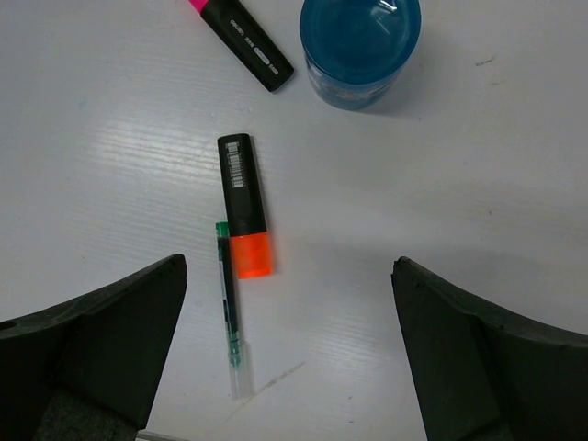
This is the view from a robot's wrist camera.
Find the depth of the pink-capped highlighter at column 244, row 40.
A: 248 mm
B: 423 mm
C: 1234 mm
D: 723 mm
A
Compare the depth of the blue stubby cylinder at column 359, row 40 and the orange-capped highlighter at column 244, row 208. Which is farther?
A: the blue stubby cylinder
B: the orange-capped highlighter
B
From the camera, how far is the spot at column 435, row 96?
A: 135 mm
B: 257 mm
B
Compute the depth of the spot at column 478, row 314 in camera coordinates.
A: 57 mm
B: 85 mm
B
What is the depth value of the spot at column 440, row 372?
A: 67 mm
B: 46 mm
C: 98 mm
C
